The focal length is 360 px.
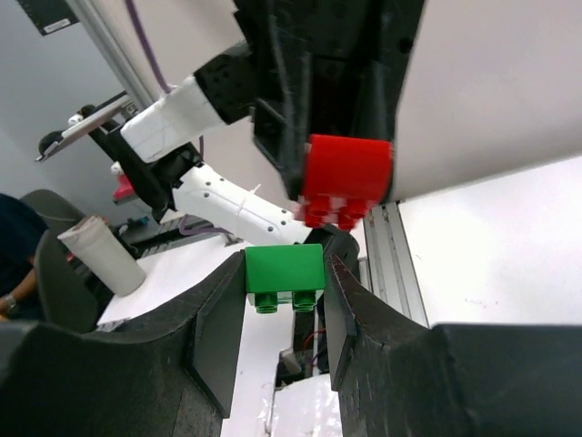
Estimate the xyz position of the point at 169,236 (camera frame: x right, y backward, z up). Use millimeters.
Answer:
(-364, -1002, -57)

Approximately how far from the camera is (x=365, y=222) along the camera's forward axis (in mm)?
708

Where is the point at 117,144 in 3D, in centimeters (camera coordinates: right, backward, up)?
(-22.8, -44.5, 9.0)

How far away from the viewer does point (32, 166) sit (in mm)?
2405

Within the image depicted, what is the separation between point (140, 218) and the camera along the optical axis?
2.656 m

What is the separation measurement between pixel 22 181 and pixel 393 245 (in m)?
2.666

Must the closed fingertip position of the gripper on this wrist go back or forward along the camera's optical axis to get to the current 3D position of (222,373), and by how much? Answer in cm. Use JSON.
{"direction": "back", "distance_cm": 5.0}

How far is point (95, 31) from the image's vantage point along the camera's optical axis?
0.572 metres

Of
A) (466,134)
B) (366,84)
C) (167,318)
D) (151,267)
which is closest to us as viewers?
(167,318)

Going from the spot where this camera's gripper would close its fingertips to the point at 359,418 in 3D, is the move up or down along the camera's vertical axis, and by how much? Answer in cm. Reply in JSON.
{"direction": "down", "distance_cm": 2.1}

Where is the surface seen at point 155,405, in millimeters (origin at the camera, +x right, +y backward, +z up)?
(-25, -61, -33)

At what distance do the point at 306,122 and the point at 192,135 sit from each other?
269 mm

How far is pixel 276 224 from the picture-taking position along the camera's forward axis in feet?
1.536

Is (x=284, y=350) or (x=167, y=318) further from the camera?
(x=284, y=350)

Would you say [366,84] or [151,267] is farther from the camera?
[151,267]

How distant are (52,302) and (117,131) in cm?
124.1

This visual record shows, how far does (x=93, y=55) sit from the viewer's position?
197.4cm

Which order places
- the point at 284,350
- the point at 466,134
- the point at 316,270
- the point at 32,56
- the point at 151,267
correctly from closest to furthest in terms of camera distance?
1. the point at 316,270
2. the point at 284,350
3. the point at 466,134
4. the point at 151,267
5. the point at 32,56

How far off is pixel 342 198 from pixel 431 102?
0.580m

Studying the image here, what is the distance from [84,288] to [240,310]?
1.733m

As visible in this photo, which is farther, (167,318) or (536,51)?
(536,51)

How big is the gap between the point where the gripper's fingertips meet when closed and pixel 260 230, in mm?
322

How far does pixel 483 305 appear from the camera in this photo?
46.2 centimetres

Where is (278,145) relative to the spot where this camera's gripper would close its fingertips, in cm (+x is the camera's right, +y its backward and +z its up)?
(-0.5, -5.0, 5.8)

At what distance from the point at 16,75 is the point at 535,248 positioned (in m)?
2.652

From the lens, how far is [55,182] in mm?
2474

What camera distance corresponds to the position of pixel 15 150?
2330 millimetres
